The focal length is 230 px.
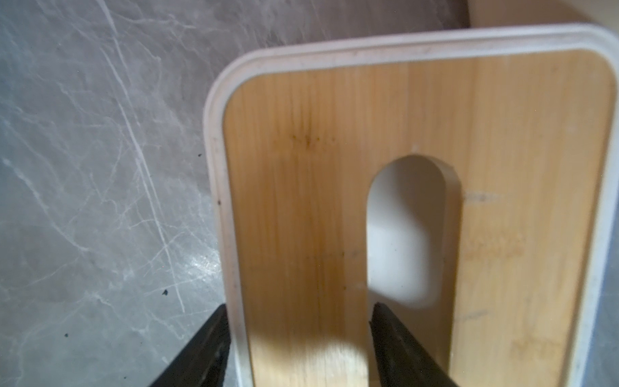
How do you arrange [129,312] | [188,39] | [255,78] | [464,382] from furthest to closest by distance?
[129,312] > [188,39] > [464,382] > [255,78]

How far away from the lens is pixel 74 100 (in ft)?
0.379

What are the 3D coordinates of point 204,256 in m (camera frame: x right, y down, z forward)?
(-0.063, 0.035, 0.136)

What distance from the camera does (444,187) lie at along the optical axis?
3.16 inches

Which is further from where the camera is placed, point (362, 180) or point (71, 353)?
point (71, 353)

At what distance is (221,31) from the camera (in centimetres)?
11.2

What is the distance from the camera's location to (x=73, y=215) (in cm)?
12.8

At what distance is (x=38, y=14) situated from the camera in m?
0.107

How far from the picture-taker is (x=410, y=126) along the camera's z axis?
69 mm

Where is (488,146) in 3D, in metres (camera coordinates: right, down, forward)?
(0.056, -0.014, 0.072)

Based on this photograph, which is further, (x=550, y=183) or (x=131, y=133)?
(x=131, y=133)

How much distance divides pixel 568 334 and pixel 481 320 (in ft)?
0.107

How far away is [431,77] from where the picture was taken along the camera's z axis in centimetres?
6.7

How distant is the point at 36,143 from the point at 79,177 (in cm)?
2.7

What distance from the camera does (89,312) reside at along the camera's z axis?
14.0cm

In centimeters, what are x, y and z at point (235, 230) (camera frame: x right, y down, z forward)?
(-2.3, 1.1, 7.1)

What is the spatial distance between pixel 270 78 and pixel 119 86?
4.15 inches

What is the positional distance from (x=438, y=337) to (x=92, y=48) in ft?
0.661

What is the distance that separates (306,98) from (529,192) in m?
0.077

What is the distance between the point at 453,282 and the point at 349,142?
0.060 metres

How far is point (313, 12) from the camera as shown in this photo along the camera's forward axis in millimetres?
113

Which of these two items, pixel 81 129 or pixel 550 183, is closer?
pixel 550 183

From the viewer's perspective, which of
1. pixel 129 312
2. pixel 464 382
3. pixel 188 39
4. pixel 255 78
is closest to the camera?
pixel 255 78
